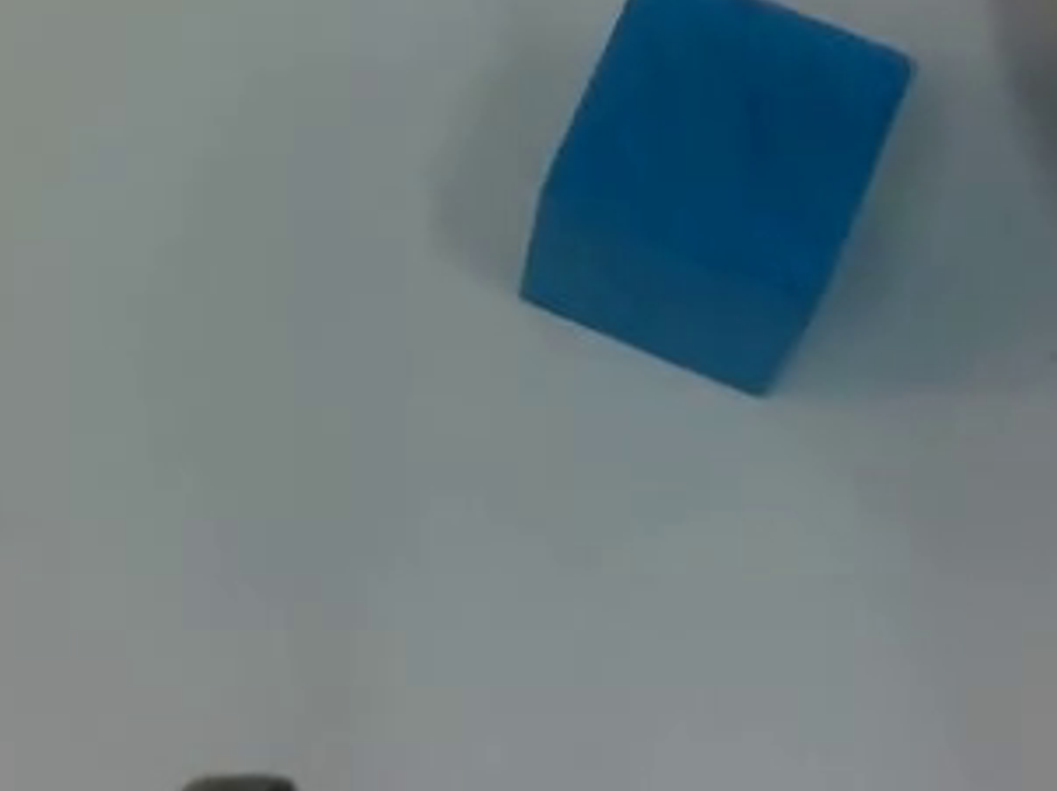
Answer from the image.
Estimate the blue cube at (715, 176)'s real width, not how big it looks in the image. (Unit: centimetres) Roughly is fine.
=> 5 centimetres
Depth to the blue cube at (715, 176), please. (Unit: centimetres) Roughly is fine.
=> 35 centimetres
